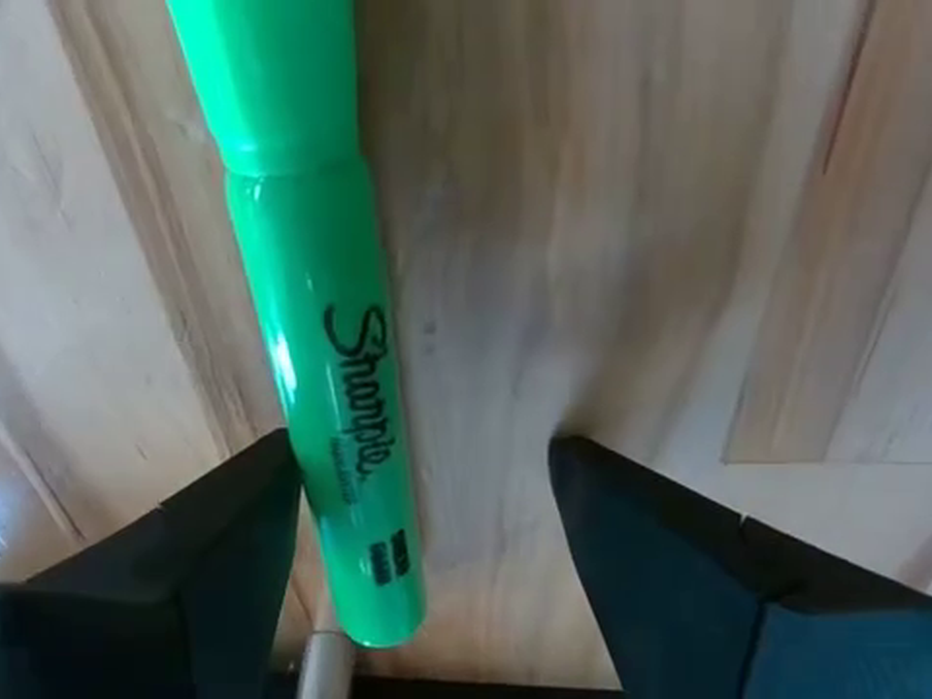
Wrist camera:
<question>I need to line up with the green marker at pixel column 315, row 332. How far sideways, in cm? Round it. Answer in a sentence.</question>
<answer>In the left-right direction, the green marker at pixel column 315, row 332 is displaced from the claw by 2cm left.</answer>
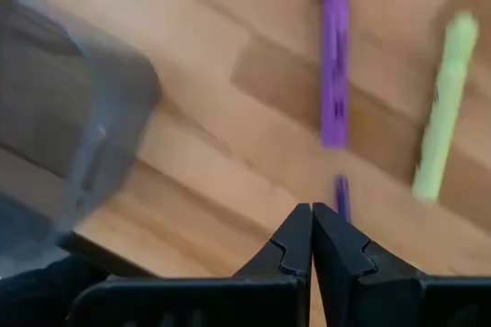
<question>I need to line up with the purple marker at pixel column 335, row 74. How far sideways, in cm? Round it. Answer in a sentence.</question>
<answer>In the left-right direction, the purple marker at pixel column 335, row 74 is displaced from the claw by 2cm right.</answer>
